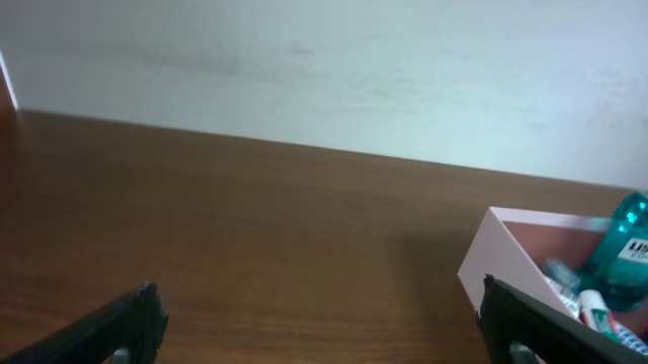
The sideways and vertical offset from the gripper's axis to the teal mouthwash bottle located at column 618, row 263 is 11.4 inches right and 5.5 inches down.
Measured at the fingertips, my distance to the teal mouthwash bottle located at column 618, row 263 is 14.6 inches.
